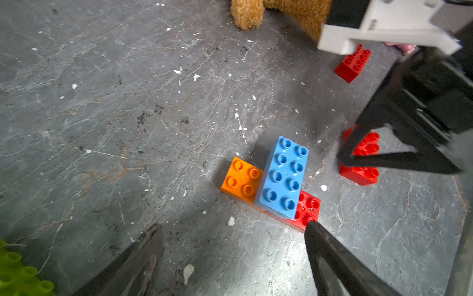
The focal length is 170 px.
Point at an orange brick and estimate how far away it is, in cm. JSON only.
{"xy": [240, 184], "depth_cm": 15.8}
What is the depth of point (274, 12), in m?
0.311
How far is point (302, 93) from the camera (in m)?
0.245
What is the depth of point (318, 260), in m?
0.078
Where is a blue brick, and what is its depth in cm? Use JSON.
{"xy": [278, 192], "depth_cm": 14.2}
